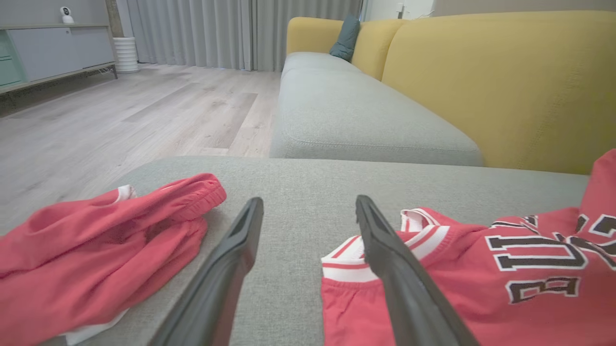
closer: the crumpled red garment at (96, 240) or the surface at (373, 43) = crumpled red garment at (96, 240)
measured depth of the surface at (352, 49) (centimetres) = 211.3
depth at the surface at (558, 191) (centimetres) = 35.4
camera range to the surface at (468, 314) (centimetres) = 16.5
camera-to-surface at (376, 230) distance (centimetres) = 8.2
camera-to-surface at (205, 50) distance (centimetres) = 321.1
